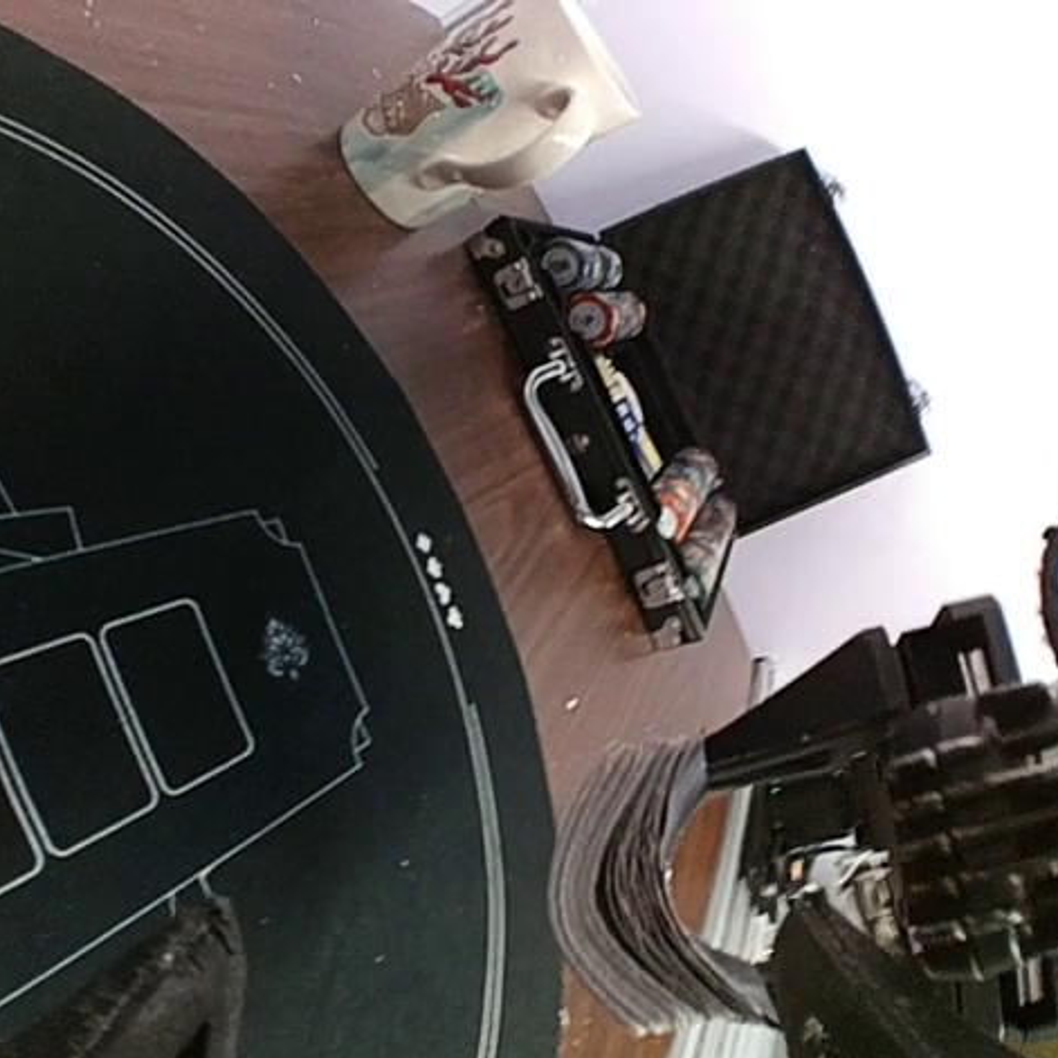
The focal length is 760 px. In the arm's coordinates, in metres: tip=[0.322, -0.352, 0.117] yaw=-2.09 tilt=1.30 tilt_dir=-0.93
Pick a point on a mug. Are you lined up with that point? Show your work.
Mug: at (522, 84)
Going straight down, the gripper lands at: (509, 948)
Error right in the picture ≈ 0.003 m
Error up in the picture ≈ 0.341 m
Picture right, in the arm's axes = (cos(yaw), sin(yaw)) = (cos(-2.09), sin(-2.09)) = (-0.496, -0.868)
Picture up, in the arm's axes = (-sin(yaw), cos(yaw)) = (0.868, -0.496)
Move = error right × picture right + error up × picture up = 0.003 × (-0.496, -0.868) + 0.341 × (0.868, -0.496) = (0.295, -0.172) m
Goal = tip + move = (0.322, -0.352) + (0.295, -0.172) = (0.617, -0.524) m
Length of the move = √(0.295² + (-0.172)²) = 0.341 m
Lined up (within 0.02 m)? 0.341 ≥ 0.02, so no
